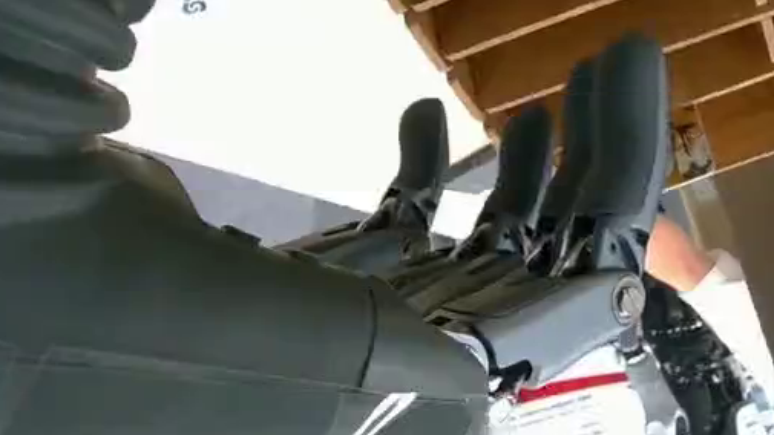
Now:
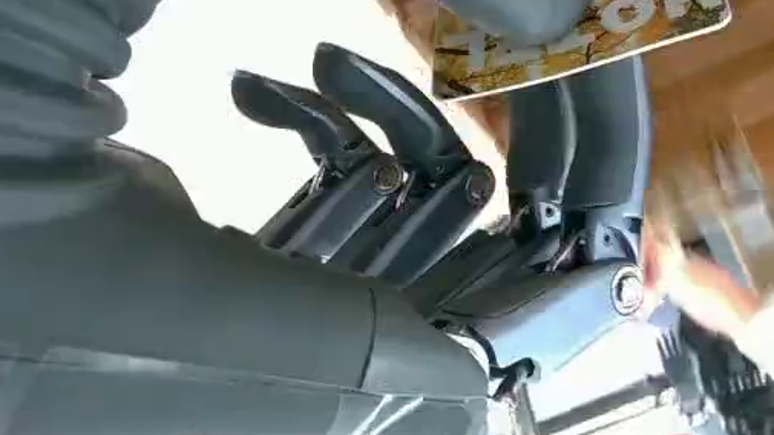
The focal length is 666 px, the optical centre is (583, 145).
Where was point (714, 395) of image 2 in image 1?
[652, 340]
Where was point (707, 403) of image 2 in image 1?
[644, 345]
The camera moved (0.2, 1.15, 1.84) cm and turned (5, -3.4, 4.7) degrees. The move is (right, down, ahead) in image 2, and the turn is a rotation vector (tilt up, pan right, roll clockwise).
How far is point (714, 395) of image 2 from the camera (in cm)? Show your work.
In image 1: (652, 340)
Lens distortion: small
Corrected for the turn = (652, 340) rotated by (-5, 3.4, -4.7) degrees = (714, 399)
Shift in y = 399 - 395 = 4 px, too small to triangulate
Depth ≈ 204.4 cm
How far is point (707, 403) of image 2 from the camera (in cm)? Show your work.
In image 1: (644, 345)
Lens distortion: small
Corrected for the turn = (644, 345) rotated by (-5, 3.4, -4.7) degrees = (706, 404)
Shift in x = 706 - 707 = -1 px, too small to triangulate
Depth ≈ 200.7 cm
